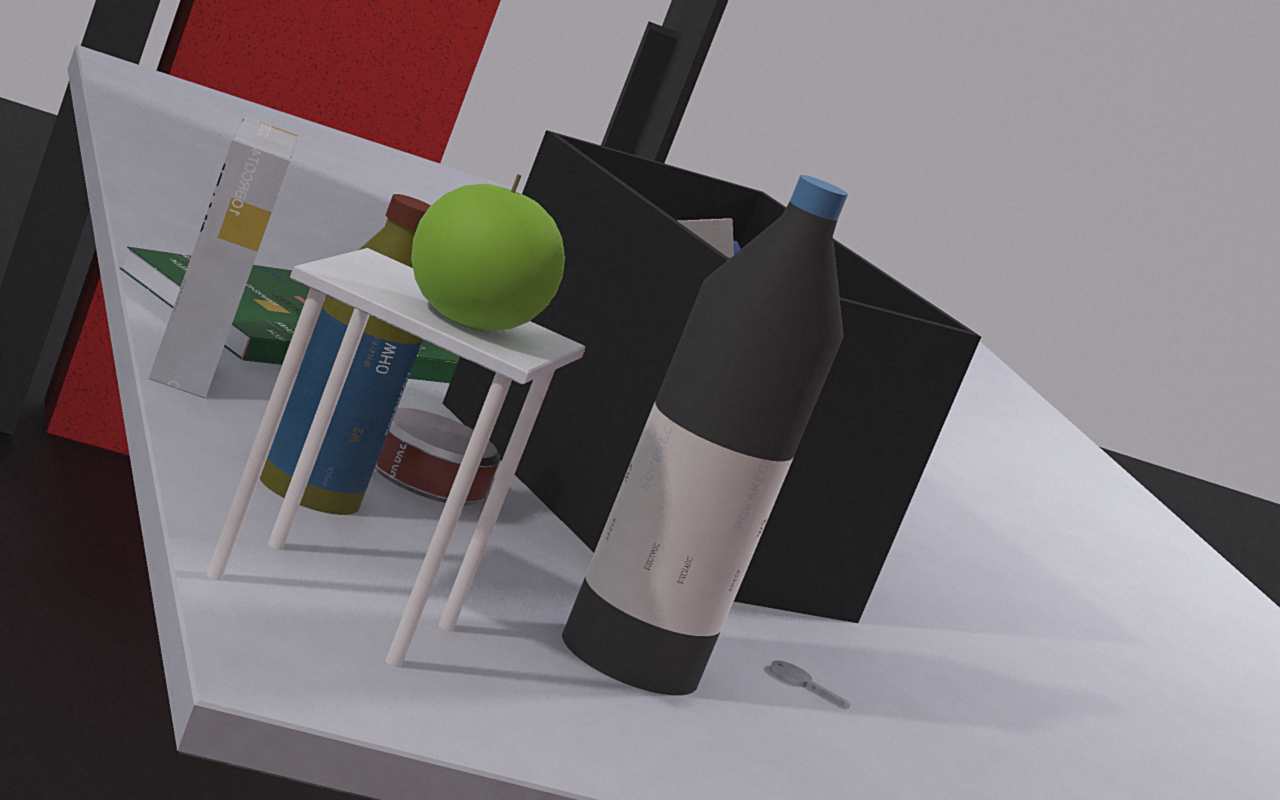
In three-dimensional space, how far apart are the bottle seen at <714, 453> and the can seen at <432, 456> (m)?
0.28 metres.

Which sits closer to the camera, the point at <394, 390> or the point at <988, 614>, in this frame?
The point at <394, 390>.

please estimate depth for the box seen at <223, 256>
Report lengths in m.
1.75 metres.

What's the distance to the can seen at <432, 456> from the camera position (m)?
1.74 metres.

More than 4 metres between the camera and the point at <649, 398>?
No.

